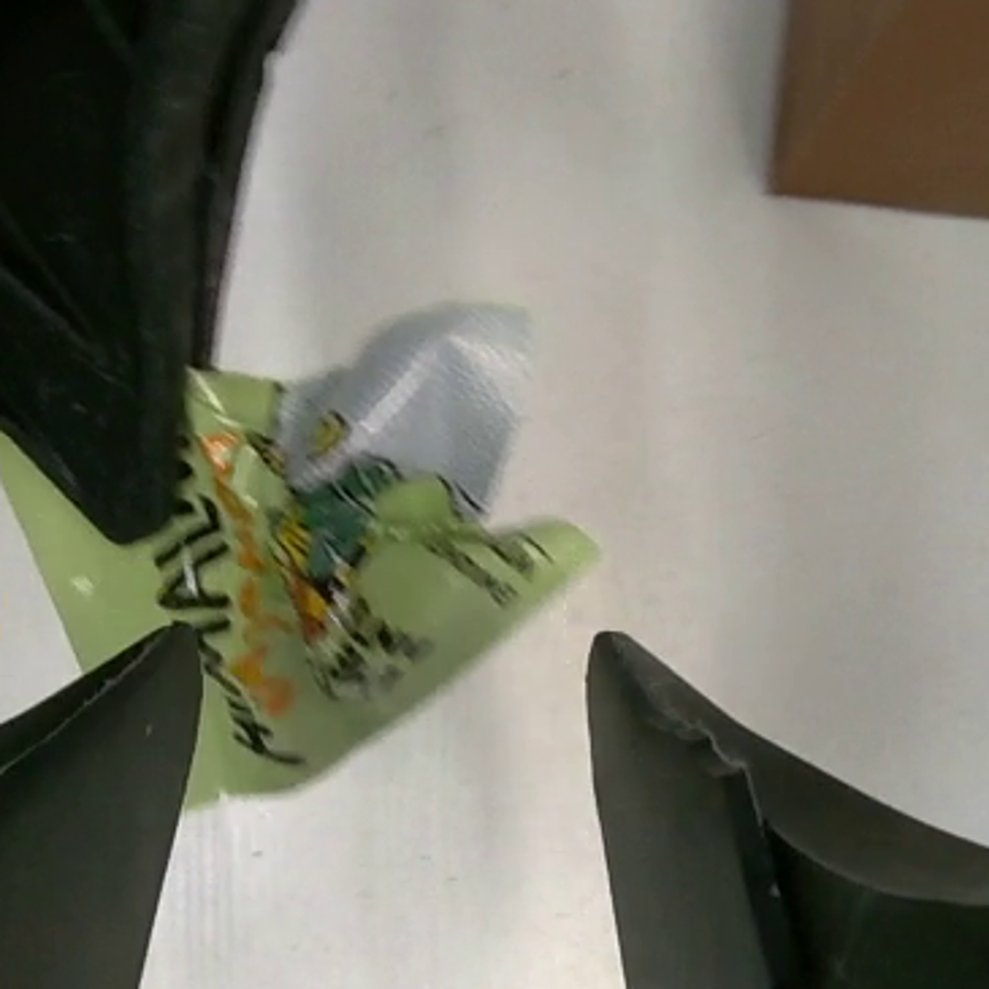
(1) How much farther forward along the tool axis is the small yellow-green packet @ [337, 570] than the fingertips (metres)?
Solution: Roughly 0.025 metres ahead of the tips.
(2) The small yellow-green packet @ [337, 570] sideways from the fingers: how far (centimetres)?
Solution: I'd say 1.0 centimetres to the left.
